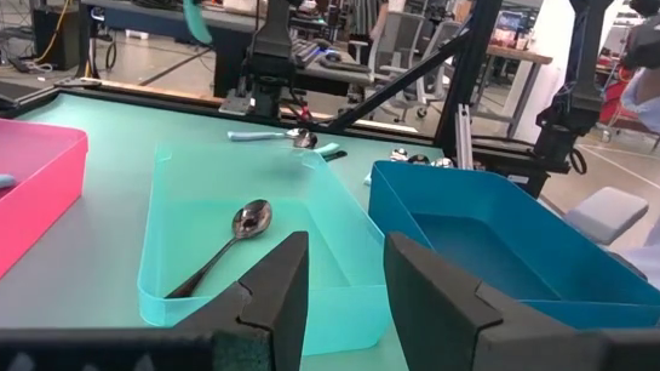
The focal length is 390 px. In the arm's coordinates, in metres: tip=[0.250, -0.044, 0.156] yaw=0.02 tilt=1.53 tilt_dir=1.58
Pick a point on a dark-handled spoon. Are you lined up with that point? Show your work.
Dark-handled spoon: pixel (252, 217)
Spot straight below the gripper: below the picture
Gap right in the picture: about -0.047 m
Gap up in the picture: about 0.268 m
Picture right, in the arm's axes = (cos(yaw), sin(yaw)) = (cos(0.02), sin(0.02)) = (1.000, 0.020)
Picture up, in the arm's axes = (-sin(yaw), cos(yaw)) = (-0.020, 1.000)
Move = gap right * picture right + gap up * picture up = -0.047 * (1.000, 0.020) + 0.268 * (-0.020, 1.000) = (-0.052, 0.267) m
Goal = tip + move = (0.250, -0.044) + (-0.052, 0.267) = (0.198, 0.223) m
Distance to move = sqrt((-0.052)^2 + 0.267^2) = 0.272 m
Lined up (within 0.02 m)? 0.272 >= 0.02, so no
